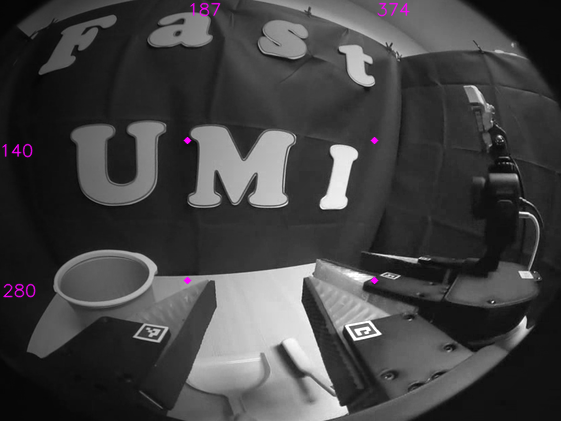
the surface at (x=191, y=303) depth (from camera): 10.4 centimetres
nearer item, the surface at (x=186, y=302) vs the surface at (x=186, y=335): the surface at (x=186, y=335)
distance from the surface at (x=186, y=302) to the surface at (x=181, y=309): 0.9 centimetres
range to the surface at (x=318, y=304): 10.7 centimetres
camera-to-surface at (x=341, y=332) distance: 7.9 centimetres
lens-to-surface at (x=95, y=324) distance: 5.5 centimetres
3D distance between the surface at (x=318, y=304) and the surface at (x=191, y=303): 7.0 centimetres
